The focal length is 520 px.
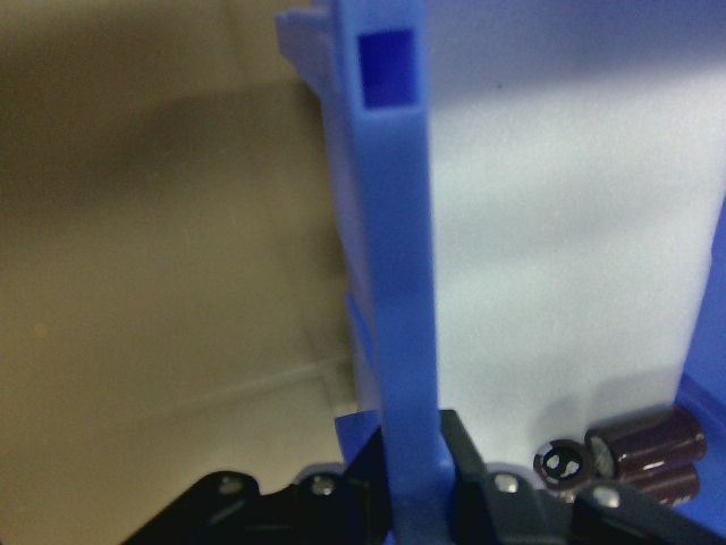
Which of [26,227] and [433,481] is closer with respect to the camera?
[433,481]

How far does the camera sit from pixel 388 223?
0.096m

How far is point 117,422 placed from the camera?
325 mm

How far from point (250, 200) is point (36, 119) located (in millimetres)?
109

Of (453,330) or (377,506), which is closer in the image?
(377,506)

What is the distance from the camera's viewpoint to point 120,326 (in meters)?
0.302

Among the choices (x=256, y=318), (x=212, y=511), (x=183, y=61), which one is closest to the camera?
(x=212, y=511)

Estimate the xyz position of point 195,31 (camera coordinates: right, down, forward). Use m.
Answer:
(-0.085, -0.120, 0.259)

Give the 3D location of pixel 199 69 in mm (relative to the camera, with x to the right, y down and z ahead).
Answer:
(-85, -103, 266)

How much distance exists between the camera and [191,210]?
0.286 meters

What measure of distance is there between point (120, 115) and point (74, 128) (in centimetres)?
2.4

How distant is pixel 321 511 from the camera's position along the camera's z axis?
0.103 meters

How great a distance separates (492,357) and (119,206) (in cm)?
24.2

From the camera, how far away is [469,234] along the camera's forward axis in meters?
0.308

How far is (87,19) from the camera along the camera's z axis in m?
0.244

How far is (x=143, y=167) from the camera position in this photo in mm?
275

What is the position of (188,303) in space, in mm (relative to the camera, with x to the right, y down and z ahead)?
(-104, 18, 304)

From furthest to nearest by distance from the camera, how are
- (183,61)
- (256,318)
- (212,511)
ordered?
(256,318) → (183,61) → (212,511)

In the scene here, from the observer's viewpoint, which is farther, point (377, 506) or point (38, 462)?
point (38, 462)

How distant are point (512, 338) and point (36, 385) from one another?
0.292 metres

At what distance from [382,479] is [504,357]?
0.248 m

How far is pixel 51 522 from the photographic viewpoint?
0.346 metres

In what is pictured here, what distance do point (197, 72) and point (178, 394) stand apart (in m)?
0.189
